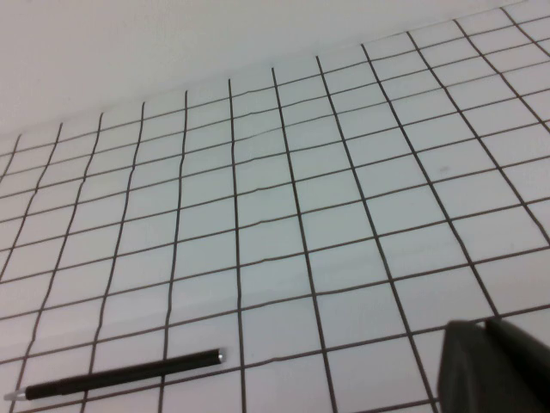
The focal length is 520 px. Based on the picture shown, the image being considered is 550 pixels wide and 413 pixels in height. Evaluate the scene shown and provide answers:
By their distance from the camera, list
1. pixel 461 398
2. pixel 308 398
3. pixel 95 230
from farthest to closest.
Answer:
pixel 95 230 > pixel 308 398 > pixel 461 398

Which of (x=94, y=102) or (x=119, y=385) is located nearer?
(x=119, y=385)

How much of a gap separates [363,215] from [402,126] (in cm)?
12.3

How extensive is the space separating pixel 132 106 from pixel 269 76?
157mm

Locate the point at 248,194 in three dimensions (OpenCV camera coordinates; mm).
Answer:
(-21, -20, 434)

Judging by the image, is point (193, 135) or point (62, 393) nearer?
point (62, 393)

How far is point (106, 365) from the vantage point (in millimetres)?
333

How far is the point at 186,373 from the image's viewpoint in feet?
1.062

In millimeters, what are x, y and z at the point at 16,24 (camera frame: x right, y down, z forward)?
(-252, -190, 515)

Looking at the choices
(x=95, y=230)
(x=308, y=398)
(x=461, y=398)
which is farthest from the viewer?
(x=95, y=230)

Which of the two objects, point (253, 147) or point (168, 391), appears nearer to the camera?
point (168, 391)

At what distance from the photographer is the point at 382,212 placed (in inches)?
15.88

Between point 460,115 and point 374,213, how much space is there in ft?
0.487

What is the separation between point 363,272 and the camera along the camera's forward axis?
361mm

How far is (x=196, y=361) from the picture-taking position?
0.329 meters

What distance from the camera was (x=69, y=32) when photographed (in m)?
0.531

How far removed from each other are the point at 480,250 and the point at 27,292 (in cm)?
33.0

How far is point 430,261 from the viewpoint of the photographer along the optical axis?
14.23 inches

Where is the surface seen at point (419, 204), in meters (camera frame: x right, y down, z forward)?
(0.113, -0.010, 0.405)

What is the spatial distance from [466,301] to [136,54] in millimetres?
418

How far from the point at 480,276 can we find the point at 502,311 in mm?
30

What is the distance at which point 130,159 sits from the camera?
51.2 cm

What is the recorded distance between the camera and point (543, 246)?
35.6 cm
